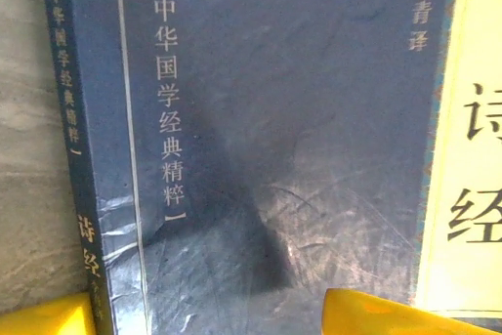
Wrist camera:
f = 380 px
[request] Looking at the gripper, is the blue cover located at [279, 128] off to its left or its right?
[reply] Right
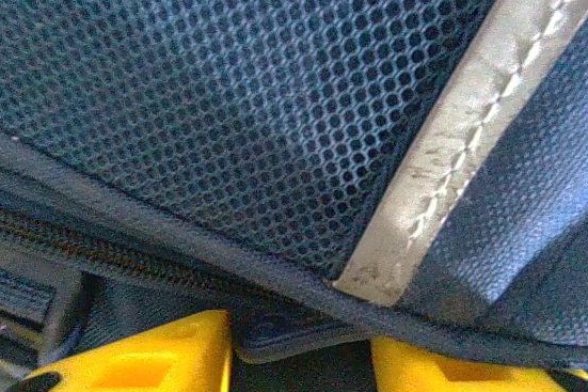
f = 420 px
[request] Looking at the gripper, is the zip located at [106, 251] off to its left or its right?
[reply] Left
